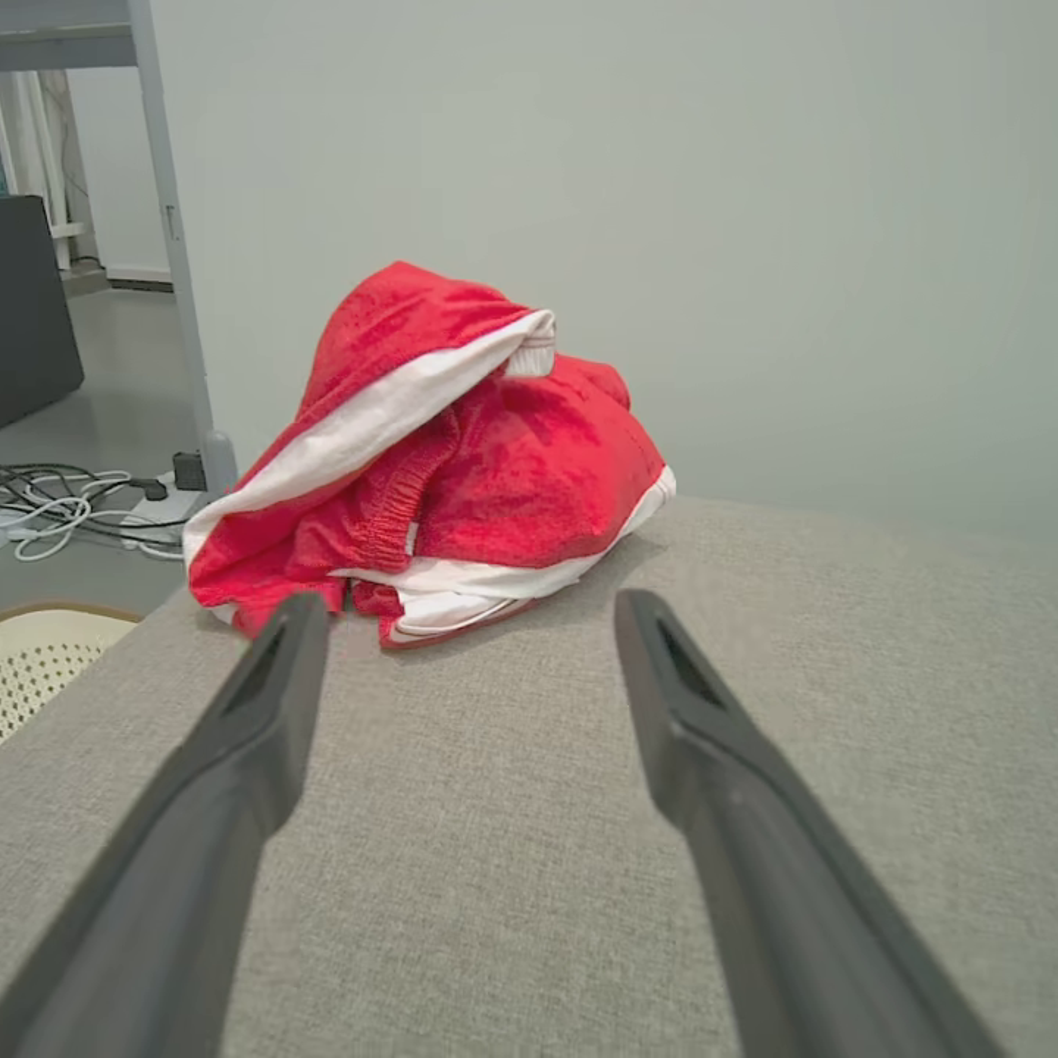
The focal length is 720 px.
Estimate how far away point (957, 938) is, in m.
0.207
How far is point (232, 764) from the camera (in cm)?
7.6
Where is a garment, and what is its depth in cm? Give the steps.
Position in the image: (459, 475)
Opposite edges: (301, 406), (563, 587)
Size in the image = sqrt((563 - 301)^2 + (587 - 406)^2) = 318 px
True size ≈ 14.3 cm
Depth = focal length * true size / size in the image = 720 * 14.3 / 318 = 32.4 cm
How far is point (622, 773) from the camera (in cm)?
26.0
